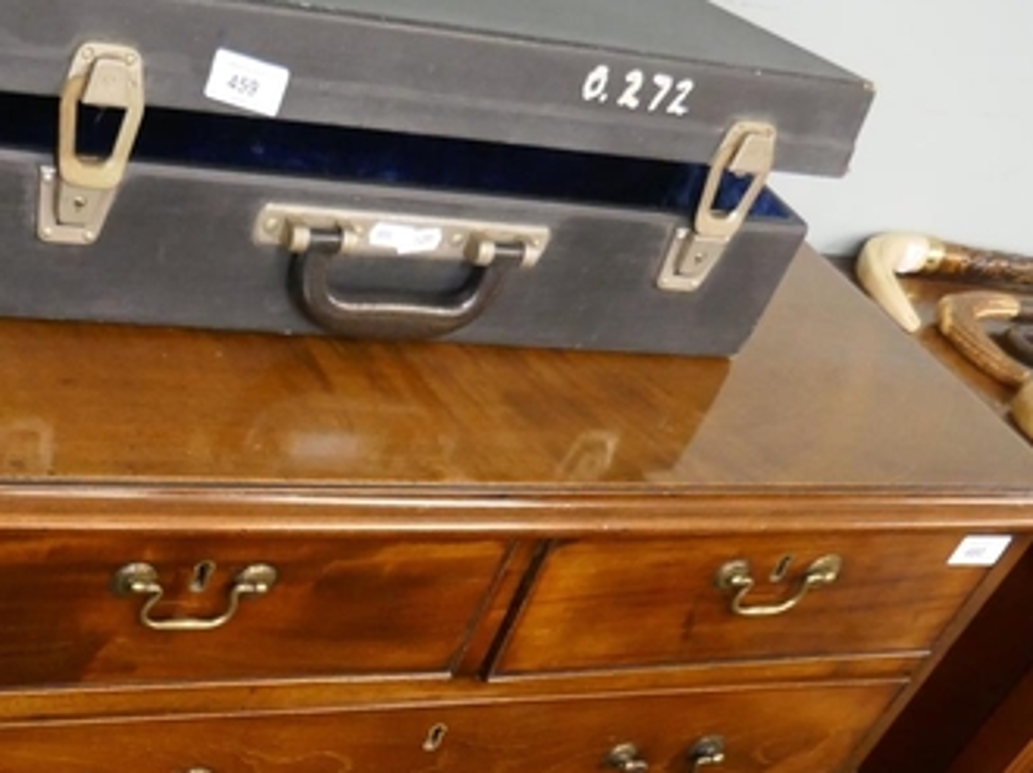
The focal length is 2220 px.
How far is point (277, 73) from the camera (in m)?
1.142
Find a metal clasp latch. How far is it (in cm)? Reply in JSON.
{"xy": [92, 173], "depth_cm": 113.5}
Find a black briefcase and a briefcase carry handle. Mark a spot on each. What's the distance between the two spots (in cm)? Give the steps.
Black briefcase: pixel (336, 158), depth: about 124.5 cm
Briefcase carry handle: pixel (392, 305), depth: about 123.9 cm
Difference in the image plane: about 8.9 cm
Depth difference = 124.5 - 123.9 = 0.6 cm
Straight-line distance = sqrt(difference in the image plane^2 + depth difference^2) = sqrt(8.9^2 + 0.6^2) = 8.9 cm
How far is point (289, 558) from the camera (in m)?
1.186
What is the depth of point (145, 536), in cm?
113.6
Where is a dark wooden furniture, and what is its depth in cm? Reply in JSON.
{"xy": [248, 711], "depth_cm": 126.3}
